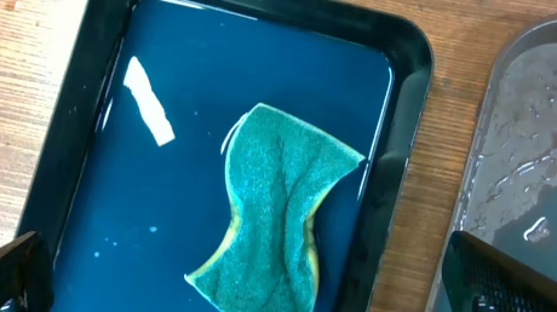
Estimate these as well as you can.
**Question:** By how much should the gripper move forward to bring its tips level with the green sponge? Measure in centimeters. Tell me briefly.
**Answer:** Around 10.6 centimeters forward.

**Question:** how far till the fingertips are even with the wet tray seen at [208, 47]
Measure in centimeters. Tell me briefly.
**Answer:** 17.0 centimeters.

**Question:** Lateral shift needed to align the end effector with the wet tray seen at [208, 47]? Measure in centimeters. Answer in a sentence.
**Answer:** It comes to 2.5 centimeters to the left.

